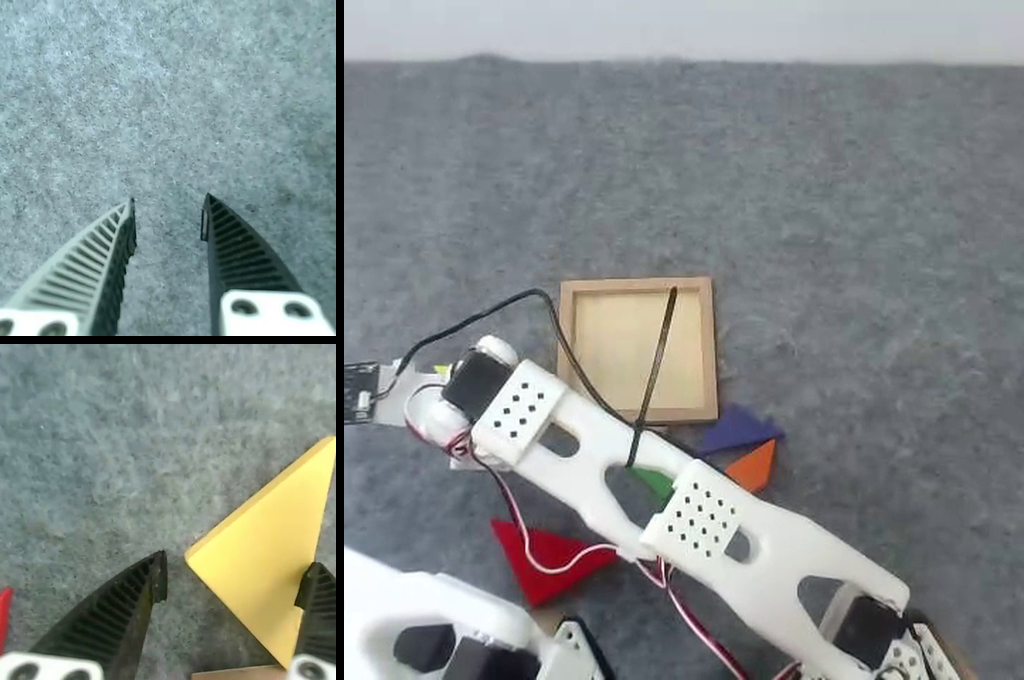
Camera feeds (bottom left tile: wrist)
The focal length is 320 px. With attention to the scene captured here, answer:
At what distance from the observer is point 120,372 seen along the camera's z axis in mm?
122

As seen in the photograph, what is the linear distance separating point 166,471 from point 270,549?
5.7 cm

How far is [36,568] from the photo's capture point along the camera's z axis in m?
0.13

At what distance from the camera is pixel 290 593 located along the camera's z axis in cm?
14.4

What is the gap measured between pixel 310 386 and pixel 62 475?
0.358 ft

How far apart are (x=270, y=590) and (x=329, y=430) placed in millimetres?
75

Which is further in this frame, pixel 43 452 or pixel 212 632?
pixel 212 632

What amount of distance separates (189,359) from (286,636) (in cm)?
13.0

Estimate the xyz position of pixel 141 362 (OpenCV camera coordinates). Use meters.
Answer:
(-0.010, -0.058, 0.123)

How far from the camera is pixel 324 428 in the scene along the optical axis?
13.8 cm

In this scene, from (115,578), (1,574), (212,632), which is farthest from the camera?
(212,632)

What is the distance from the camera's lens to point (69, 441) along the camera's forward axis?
123 mm

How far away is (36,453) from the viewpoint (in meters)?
0.12

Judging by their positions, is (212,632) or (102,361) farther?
(212,632)

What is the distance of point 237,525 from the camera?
13.3 cm

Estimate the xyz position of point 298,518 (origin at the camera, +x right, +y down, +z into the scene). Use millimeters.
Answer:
(56, 3, 136)

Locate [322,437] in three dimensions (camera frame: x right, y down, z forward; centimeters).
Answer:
(6.8, -3.2, 13.7)

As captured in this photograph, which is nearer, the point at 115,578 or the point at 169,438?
the point at 115,578

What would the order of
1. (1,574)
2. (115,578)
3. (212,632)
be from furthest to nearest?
(212,632), (1,574), (115,578)

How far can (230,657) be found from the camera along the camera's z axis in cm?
15.6

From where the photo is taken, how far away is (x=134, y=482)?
13.1 centimetres

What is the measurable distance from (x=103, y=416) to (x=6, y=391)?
0.04m
